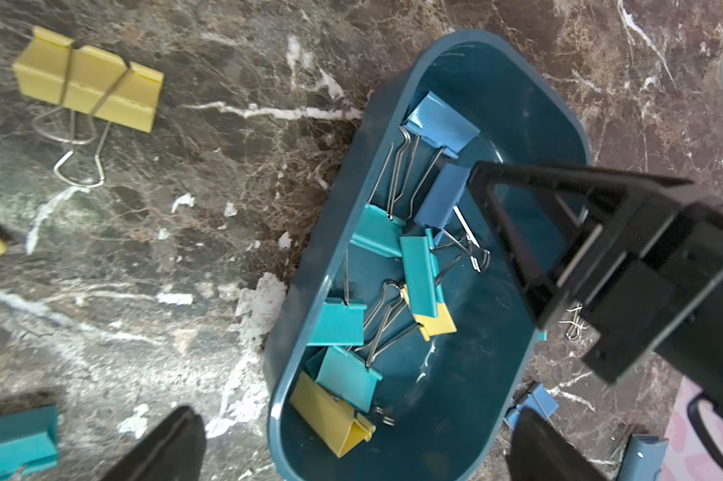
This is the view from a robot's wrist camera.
Q: Is the yellow clip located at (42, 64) lost if only the left half of the frame is kept?
A: no
Q: If the yellow clip is the target, is a leftward correction in the camera view the wrong move?
A: no
